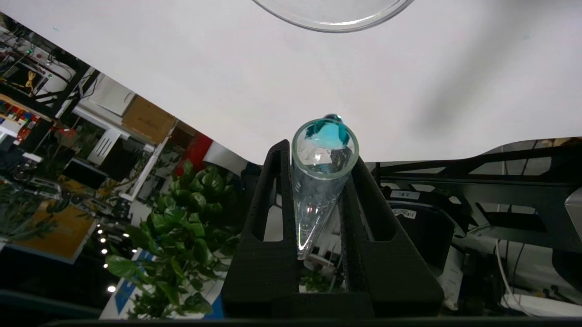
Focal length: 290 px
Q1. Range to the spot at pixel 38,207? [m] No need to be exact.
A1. 3.04 m

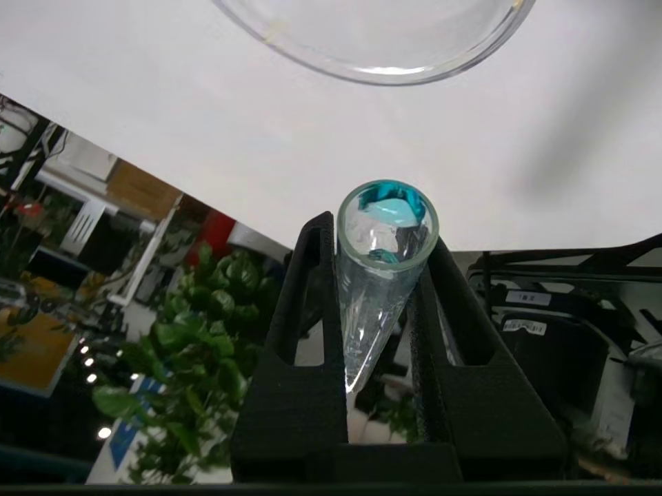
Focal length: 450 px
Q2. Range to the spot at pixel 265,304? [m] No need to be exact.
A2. 2.23 m

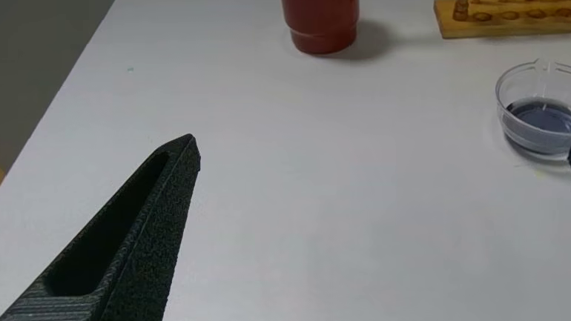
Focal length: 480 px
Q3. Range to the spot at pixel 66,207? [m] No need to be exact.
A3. 0.39 m

